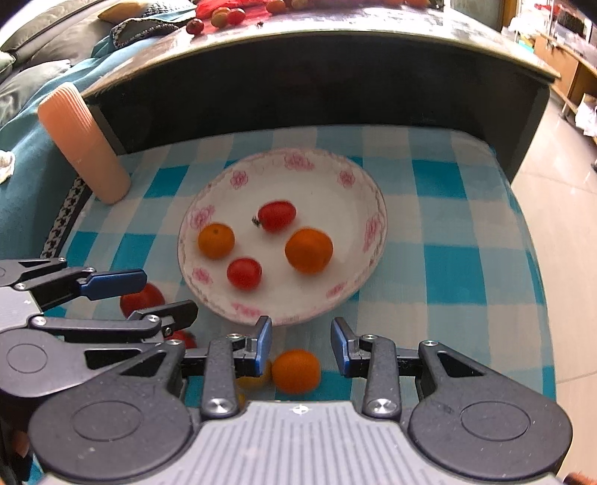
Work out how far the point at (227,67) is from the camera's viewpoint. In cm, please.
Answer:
That's 25.1 cm.
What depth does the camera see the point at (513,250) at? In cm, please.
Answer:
I'd estimate 21.0 cm.
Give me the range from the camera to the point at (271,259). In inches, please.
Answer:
9.6 in.
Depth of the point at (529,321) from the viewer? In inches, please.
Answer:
It's about 6.9 in away.
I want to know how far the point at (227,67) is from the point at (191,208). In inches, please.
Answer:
That's roughly 6.7 in.
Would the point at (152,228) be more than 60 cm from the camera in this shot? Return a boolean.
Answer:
False
